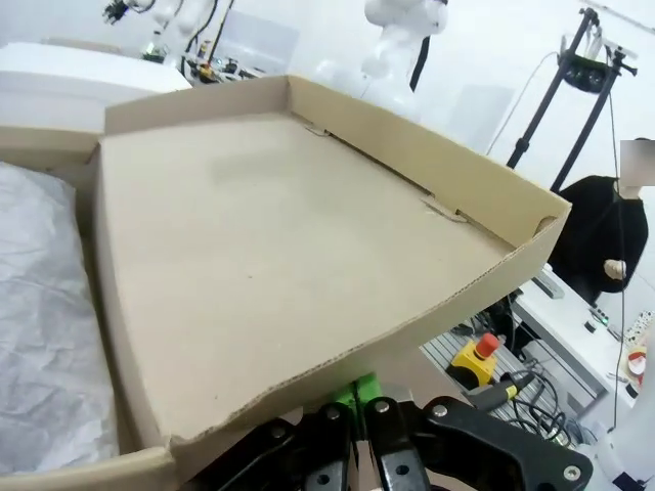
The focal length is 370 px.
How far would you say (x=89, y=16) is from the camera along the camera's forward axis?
177.6 cm

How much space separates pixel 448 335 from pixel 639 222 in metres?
0.984

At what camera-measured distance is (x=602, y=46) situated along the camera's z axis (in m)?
0.817

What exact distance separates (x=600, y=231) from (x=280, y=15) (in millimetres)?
2244

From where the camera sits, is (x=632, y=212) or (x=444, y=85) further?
(x=444, y=85)

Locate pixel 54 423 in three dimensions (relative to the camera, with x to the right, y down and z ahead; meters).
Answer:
(-0.140, 0.079, 0.135)

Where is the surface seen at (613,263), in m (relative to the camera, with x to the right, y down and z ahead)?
(1.061, -0.007, 1.131)

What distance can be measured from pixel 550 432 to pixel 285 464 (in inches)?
25.70

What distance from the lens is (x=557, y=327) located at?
2.730 ft

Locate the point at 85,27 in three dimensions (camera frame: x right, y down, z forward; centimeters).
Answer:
(-179.3, -171.3, 181.5)

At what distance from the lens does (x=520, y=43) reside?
1.545 meters

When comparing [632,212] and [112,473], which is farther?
[632,212]

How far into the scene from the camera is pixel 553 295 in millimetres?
1019

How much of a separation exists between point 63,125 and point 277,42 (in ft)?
7.285

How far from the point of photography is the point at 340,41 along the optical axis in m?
2.101

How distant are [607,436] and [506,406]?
0.235 m

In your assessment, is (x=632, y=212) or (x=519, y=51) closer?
(x=632, y=212)

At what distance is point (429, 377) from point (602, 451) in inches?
12.11

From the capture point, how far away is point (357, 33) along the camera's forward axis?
2.007m

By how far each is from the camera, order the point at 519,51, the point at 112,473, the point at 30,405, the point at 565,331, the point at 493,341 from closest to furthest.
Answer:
the point at 112,473 < the point at 30,405 < the point at 493,341 < the point at 565,331 < the point at 519,51

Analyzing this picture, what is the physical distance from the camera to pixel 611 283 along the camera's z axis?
1.155 meters

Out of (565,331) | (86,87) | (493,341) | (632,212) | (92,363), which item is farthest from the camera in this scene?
(632,212)

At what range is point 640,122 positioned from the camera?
117.2 cm
